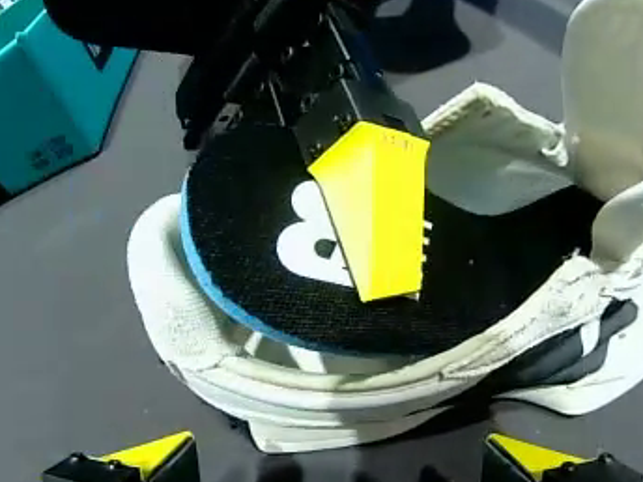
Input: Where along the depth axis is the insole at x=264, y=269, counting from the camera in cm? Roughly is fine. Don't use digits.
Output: Eight centimetres.
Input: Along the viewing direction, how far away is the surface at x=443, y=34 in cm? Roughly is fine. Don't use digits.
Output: Thirty-four centimetres.
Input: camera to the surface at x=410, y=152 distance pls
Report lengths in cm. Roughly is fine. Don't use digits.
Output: Nine centimetres.
